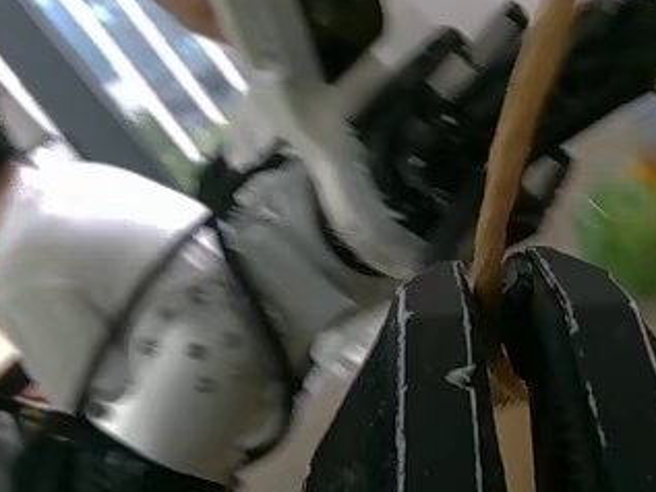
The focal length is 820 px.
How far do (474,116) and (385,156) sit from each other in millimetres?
30

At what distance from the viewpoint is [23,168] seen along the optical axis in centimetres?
113.8

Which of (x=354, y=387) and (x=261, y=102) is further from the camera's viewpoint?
(x=261, y=102)

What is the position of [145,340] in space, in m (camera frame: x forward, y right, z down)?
(0.311, -0.066, 0.034)

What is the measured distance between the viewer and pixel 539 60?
100 mm

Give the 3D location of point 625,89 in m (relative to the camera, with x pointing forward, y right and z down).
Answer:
(0.210, 0.080, -0.042)

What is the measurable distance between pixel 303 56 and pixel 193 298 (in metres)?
0.108

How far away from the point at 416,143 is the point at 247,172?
0.320 feet

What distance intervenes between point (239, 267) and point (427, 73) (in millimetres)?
106

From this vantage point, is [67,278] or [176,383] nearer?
[176,383]

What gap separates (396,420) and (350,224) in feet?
0.636

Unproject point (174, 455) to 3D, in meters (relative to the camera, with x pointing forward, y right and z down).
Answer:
(0.301, -0.054, 0.074)

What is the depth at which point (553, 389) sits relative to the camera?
73 mm

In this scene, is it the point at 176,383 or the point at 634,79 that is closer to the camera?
the point at 634,79

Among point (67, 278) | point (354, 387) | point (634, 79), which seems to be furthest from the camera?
point (67, 278)

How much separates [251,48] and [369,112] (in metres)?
0.040

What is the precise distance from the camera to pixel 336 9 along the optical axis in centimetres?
23.9

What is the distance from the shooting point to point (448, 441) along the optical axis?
0.216 ft

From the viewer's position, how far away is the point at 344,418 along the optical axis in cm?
7.3

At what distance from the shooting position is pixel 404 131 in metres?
0.240

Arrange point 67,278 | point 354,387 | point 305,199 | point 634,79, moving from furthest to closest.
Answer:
point 67,278
point 305,199
point 634,79
point 354,387

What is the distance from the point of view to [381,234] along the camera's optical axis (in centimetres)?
25.7

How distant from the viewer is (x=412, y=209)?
0.816 feet
